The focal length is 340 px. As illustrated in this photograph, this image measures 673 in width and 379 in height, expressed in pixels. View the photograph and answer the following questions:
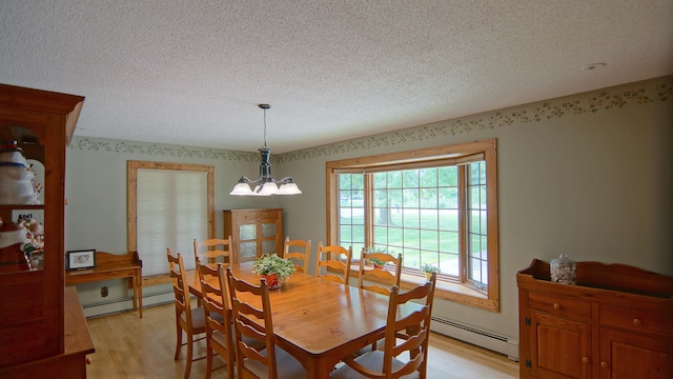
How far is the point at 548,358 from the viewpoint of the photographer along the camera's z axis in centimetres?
248

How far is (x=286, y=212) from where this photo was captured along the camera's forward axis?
18.4 feet

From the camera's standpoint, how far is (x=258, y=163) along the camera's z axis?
18.8 feet

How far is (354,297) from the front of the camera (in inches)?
99.8

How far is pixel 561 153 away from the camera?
2.74m

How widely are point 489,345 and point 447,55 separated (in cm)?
268

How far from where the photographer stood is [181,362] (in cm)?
305

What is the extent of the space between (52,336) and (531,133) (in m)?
3.44

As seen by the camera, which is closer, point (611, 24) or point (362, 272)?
point (611, 24)

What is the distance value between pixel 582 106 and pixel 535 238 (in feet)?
3.66

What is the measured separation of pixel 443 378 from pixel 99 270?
13.3 feet

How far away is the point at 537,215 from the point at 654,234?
2.40 ft

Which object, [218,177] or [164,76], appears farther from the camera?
[218,177]

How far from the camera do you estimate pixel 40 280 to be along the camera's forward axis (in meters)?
1.44

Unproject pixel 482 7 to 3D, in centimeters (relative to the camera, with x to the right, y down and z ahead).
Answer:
(61, -75, 140)

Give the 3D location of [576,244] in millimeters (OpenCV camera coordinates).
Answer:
(1903, 437, 2656)

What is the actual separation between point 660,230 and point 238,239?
15.1 ft

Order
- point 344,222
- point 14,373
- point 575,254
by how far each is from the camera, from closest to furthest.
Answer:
1. point 14,373
2. point 575,254
3. point 344,222

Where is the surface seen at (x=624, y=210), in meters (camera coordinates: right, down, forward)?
(2.10, 0.15, 2.45)

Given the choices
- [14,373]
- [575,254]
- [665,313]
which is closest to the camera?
[14,373]

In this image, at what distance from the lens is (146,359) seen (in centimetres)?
312

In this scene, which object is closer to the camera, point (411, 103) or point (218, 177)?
point (411, 103)

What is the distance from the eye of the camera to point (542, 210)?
2.85 metres
